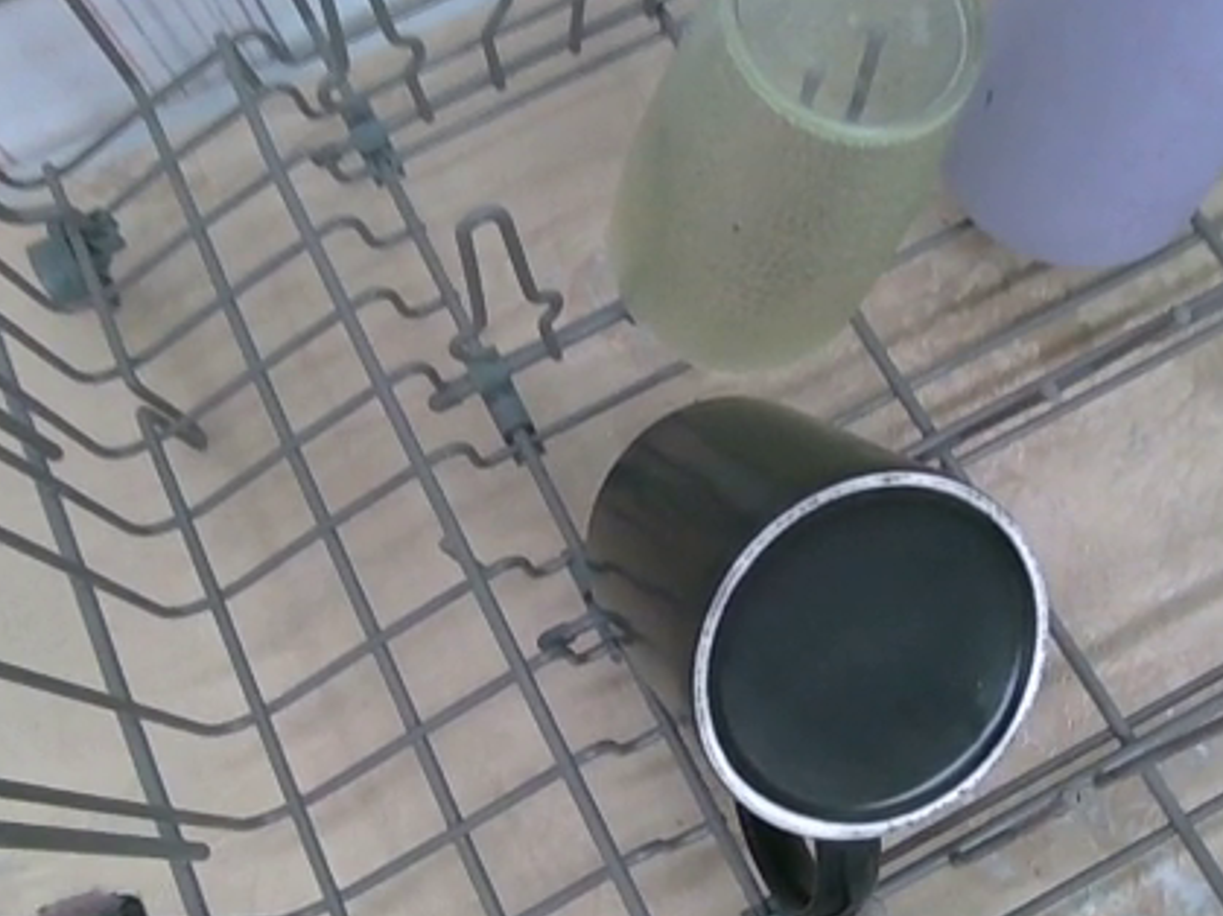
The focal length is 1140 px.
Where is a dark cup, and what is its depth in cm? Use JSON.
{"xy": [821, 599], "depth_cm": 22.9}
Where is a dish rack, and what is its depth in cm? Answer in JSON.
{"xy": [223, 418], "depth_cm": 39.7}
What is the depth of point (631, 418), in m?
0.381
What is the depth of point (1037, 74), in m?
0.290
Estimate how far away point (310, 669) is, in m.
0.365
